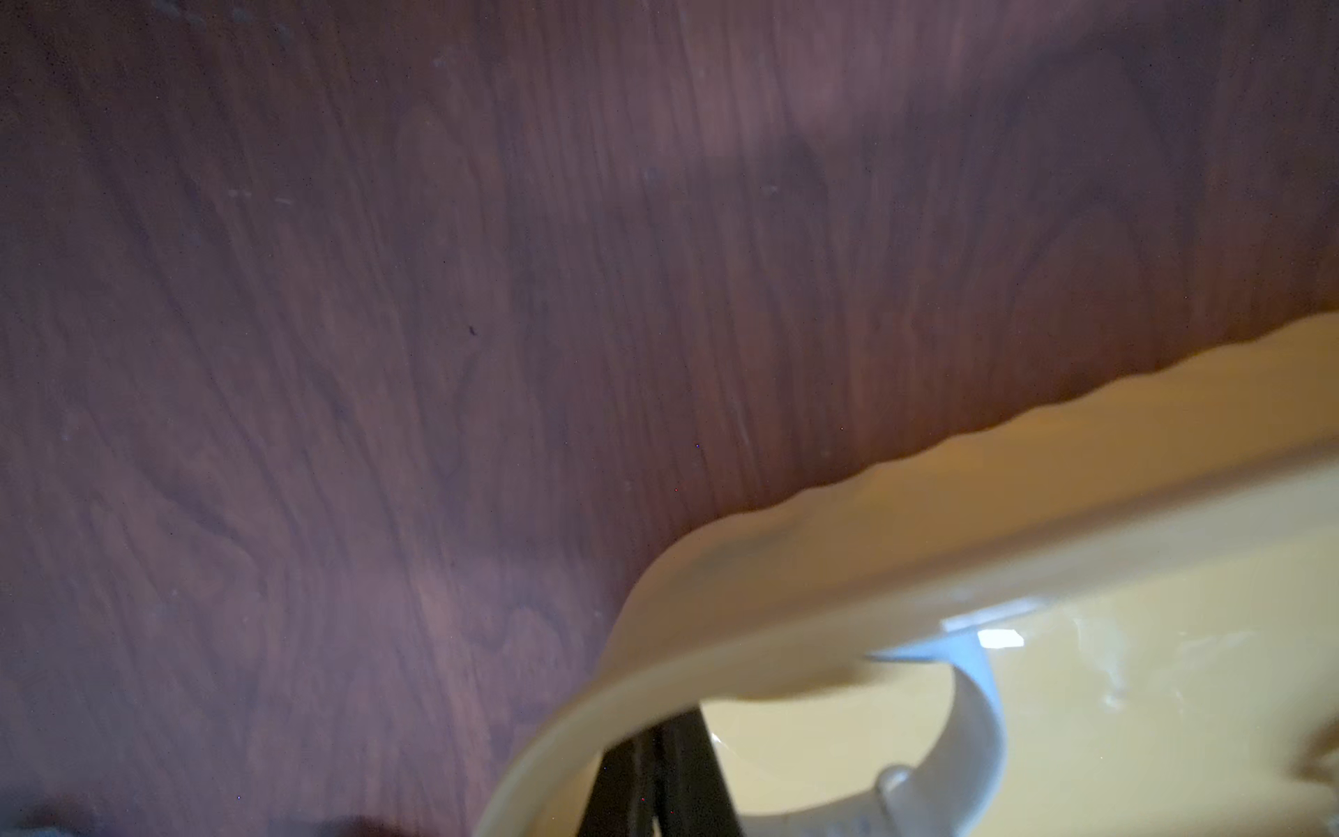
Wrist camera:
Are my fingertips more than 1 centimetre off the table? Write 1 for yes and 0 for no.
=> 1
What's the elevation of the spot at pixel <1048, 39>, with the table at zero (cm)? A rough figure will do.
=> approx. 0 centimetres
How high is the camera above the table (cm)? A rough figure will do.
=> approx. 11 centimetres
